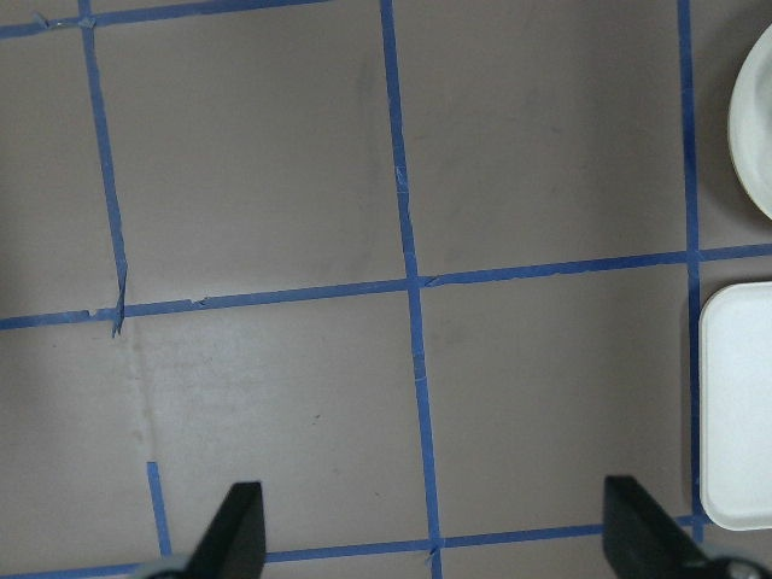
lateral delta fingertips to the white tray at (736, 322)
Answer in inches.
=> Right by 11.3 in
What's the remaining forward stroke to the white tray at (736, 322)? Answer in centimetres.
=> Roughly 32.5 cm
